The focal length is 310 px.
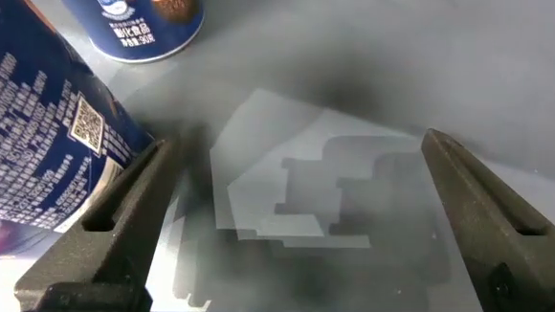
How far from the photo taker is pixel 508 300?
0.073 m

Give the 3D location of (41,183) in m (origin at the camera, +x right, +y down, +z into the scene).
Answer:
(-0.057, 0.007, 0.074)

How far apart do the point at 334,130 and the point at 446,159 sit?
2.19 inches

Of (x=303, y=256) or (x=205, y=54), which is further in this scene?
(x=205, y=54)

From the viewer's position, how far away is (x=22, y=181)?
6.9cm

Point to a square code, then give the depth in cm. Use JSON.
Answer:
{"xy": [89, 127], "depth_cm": 8.4}

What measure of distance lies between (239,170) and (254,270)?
0.044 metres

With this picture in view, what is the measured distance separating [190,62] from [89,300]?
0.134m

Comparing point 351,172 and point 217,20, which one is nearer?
point 351,172

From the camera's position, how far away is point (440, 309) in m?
0.118

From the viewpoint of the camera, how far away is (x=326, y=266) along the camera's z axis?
12.7 centimetres

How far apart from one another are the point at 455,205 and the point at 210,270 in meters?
0.095

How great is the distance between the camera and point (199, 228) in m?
0.135

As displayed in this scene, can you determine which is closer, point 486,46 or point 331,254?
point 331,254

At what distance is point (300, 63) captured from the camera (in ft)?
0.534

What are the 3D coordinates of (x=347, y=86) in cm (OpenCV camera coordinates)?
(3.6, -3.5, 15.7)

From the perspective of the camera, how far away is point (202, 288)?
0.126 m

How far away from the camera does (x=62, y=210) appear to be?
0.272ft
